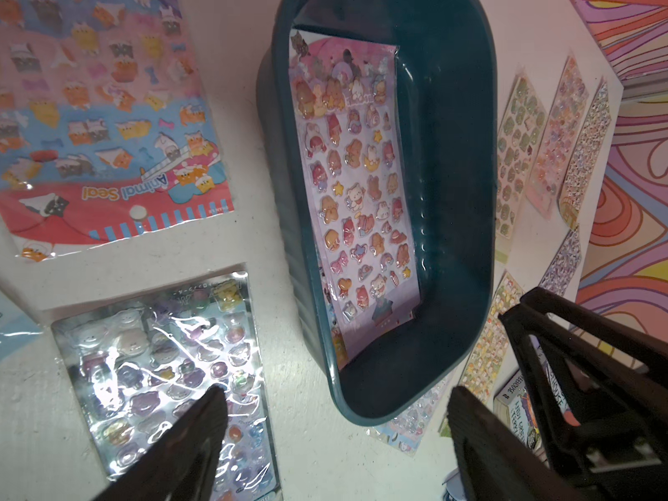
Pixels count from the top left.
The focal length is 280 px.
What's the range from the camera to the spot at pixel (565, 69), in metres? 0.380 m
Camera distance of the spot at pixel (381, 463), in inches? 11.9 in
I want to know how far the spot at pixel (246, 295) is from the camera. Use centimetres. 18.7 cm
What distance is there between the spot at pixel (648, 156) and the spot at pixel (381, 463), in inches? 28.5 in
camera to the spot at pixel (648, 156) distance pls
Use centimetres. 54.0 cm
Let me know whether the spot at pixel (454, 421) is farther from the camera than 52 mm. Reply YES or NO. YES
